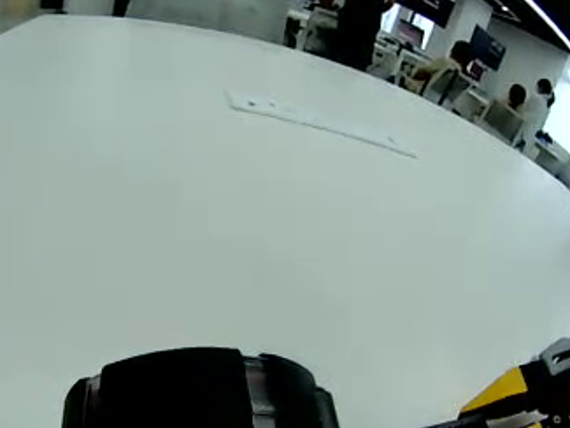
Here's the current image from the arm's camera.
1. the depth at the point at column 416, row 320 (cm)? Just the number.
26
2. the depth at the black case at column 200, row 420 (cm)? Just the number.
7
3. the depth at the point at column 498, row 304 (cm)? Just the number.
32
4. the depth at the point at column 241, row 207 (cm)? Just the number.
28
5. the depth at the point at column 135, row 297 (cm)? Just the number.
19
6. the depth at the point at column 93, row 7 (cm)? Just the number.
401
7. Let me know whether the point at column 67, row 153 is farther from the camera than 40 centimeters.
no
